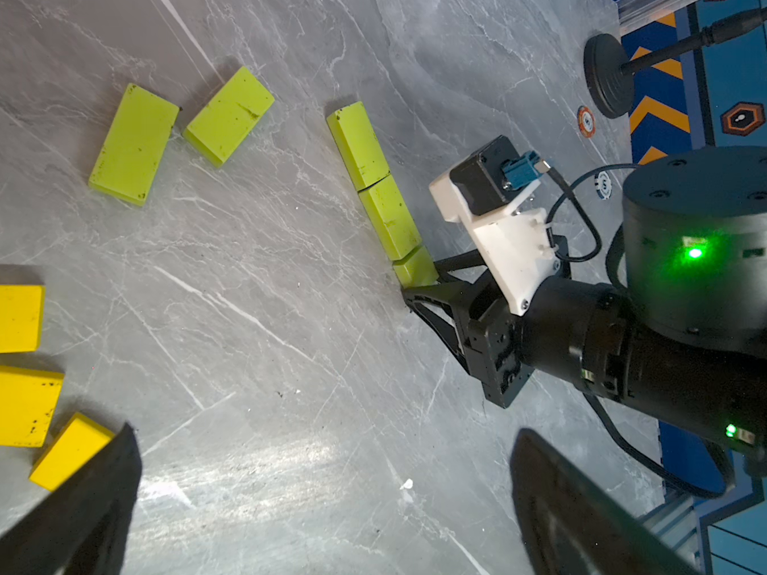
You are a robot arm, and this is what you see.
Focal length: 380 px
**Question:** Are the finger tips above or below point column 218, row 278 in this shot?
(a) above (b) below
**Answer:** (b) below

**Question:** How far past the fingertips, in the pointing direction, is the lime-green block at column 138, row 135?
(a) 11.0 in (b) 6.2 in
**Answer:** (b) 6.2 in

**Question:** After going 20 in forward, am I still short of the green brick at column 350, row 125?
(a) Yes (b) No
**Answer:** (b) No

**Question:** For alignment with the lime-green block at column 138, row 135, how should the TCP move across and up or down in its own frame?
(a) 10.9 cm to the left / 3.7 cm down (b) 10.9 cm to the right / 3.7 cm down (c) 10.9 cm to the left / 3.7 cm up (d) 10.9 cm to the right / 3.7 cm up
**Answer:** (c) 10.9 cm to the left / 3.7 cm up

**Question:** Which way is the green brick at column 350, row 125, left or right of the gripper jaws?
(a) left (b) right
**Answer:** (b) right

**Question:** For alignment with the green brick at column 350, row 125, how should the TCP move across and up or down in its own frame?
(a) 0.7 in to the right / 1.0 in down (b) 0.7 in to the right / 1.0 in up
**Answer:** (b) 0.7 in to the right / 1.0 in up

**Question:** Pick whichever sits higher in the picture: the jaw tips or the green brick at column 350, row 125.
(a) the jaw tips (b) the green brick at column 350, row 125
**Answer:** (b) the green brick at column 350, row 125

